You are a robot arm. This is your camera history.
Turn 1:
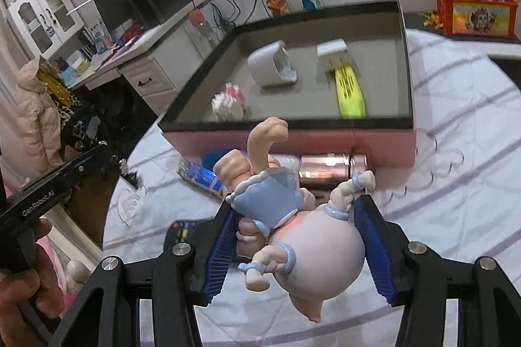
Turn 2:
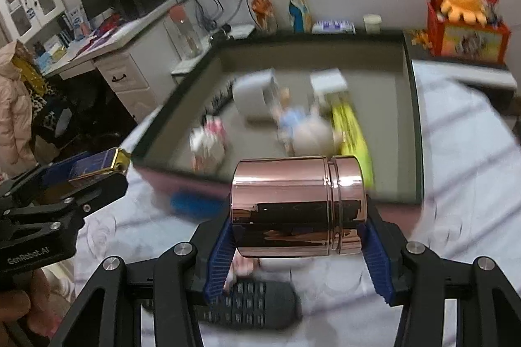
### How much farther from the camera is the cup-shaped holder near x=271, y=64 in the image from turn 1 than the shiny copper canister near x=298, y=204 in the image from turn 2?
8.6 inches

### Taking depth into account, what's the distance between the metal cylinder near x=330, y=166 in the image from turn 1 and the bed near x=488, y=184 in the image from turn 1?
approximately 5.4 inches

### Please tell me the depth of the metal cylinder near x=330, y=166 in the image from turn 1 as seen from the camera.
approximately 7.4 inches

